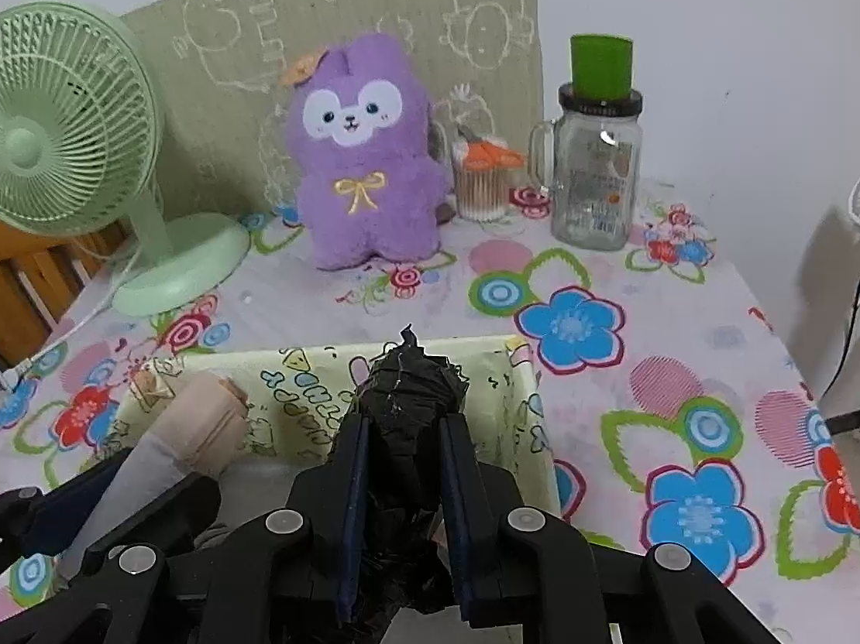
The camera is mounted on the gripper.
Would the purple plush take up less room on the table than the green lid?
No.
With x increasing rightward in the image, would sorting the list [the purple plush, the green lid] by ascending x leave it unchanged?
Yes.
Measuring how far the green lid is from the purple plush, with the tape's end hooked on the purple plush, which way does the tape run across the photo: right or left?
Right.
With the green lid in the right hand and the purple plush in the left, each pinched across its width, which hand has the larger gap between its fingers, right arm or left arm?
Left arm.
